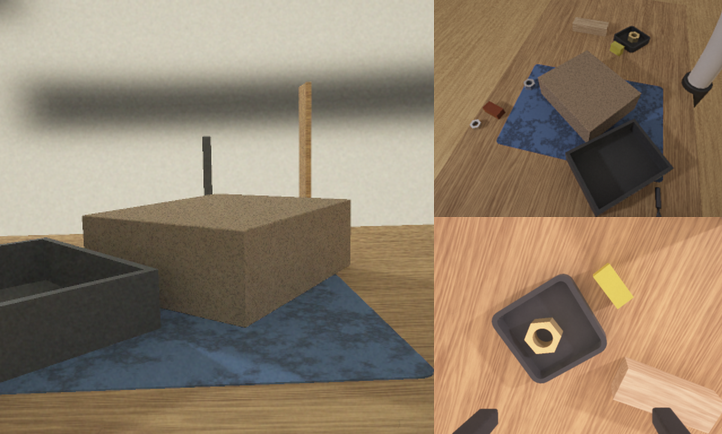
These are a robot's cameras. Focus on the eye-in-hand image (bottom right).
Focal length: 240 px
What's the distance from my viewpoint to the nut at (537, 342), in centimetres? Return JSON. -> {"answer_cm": 29.9}
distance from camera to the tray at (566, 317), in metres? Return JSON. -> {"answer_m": 0.300}
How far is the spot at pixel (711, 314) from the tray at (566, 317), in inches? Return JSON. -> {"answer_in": 7.2}
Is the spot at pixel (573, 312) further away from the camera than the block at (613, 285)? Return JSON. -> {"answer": true}
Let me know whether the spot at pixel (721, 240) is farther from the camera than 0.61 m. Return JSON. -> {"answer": false}
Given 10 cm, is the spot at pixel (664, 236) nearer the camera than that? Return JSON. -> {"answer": false}
